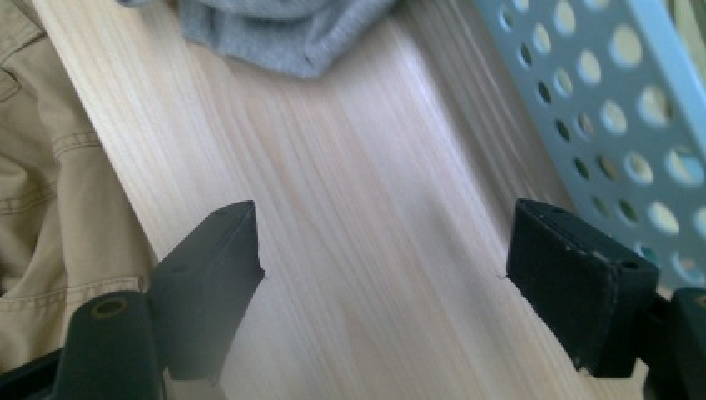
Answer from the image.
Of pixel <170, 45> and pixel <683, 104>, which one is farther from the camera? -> Pixel <170, 45> is the more distant one.
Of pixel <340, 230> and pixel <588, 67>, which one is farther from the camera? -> Pixel <340, 230> is the more distant one.
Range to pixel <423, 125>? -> The camera is 154 mm from pixel <423, 125>.
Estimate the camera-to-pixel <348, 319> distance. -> Around 162 mm.
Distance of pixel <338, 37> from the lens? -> Depth: 142 mm.
